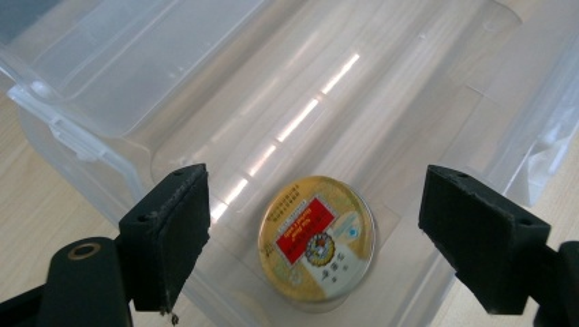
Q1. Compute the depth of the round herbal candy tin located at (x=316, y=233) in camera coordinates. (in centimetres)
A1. Approx. 17.9 cm.

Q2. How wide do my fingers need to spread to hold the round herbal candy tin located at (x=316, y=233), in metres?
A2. Approx. 0.070 m.

